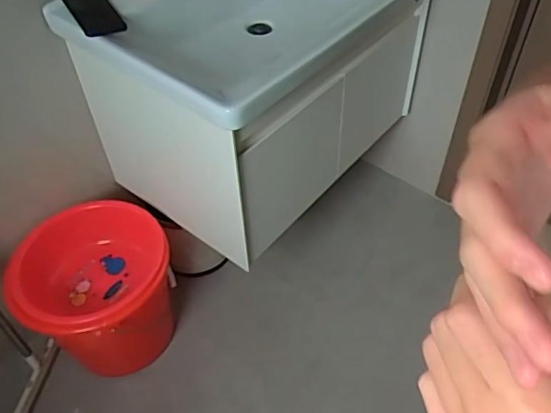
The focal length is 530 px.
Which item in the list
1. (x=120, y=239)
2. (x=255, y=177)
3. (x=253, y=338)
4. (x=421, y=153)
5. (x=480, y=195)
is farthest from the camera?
(x=421, y=153)

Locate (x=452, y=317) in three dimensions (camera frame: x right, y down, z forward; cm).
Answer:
(7.9, 4.9, 23.0)

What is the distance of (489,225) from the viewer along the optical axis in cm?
18.6

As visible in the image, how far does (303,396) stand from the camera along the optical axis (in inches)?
55.71

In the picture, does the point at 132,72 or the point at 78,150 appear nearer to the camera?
the point at 132,72

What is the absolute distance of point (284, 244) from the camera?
5.607 ft

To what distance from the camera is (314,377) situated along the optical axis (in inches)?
56.71

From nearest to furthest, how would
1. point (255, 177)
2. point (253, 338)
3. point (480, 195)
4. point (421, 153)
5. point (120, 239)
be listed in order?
point (480, 195), point (255, 177), point (120, 239), point (253, 338), point (421, 153)

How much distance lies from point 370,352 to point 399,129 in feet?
2.24

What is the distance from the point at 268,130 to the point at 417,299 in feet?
2.42

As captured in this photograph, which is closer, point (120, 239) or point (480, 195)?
point (480, 195)

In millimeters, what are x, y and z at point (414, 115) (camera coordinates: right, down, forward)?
(439, -287, 1620)

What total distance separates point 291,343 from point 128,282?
462 millimetres

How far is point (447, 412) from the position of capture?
0.807ft

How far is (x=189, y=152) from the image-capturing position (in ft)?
3.51

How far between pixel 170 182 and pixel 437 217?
37.33 inches

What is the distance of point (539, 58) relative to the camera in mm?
1413

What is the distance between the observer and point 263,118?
3.249 feet

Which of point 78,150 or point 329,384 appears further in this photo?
point 78,150

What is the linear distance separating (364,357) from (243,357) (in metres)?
0.33

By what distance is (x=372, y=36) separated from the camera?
3.954ft

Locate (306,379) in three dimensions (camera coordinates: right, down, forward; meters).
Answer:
(0.089, 0.455, 1.440)

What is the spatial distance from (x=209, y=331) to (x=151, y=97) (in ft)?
2.44
